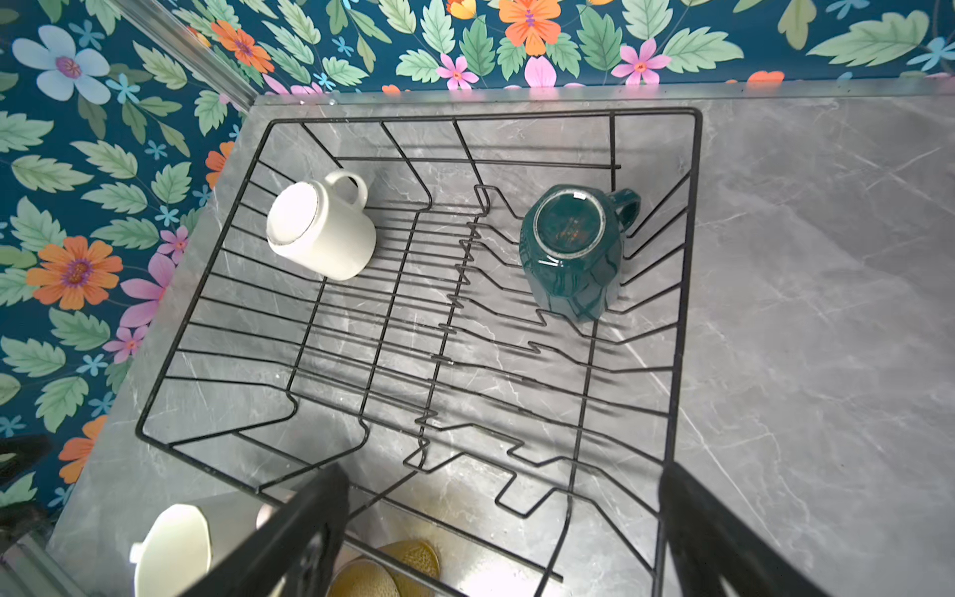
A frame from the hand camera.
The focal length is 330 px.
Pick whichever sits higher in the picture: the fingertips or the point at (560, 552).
The fingertips.
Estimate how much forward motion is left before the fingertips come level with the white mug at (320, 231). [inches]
10
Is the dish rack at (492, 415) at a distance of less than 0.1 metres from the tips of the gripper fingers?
No.
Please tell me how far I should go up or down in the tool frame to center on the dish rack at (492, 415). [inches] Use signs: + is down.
6
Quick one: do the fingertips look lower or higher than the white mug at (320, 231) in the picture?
Lower.
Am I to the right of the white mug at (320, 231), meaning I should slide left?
Yes.
